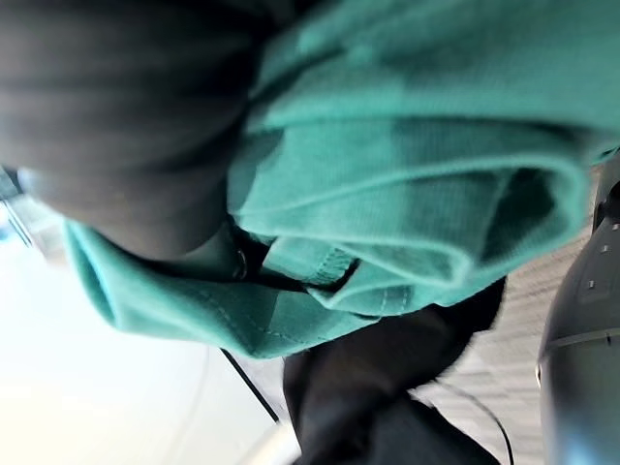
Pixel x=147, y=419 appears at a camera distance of 171.4 centimetres.
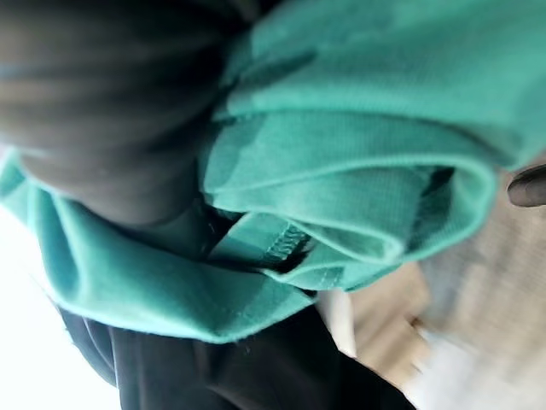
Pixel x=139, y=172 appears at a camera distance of 6.4 centimetres.
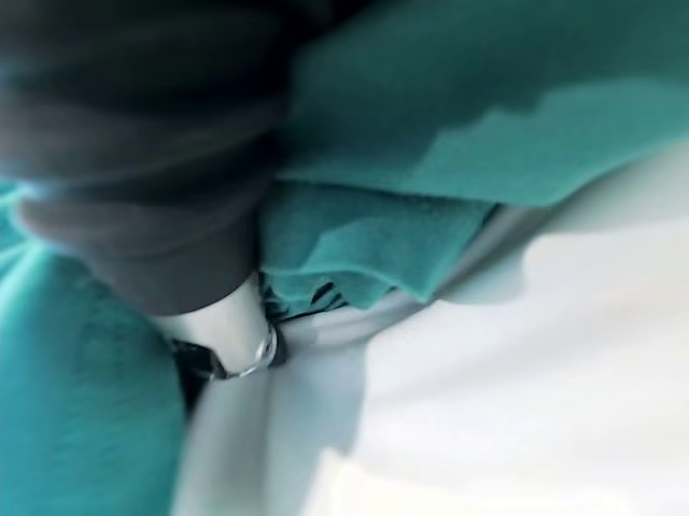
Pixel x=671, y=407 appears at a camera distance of 6.9 centimetres.
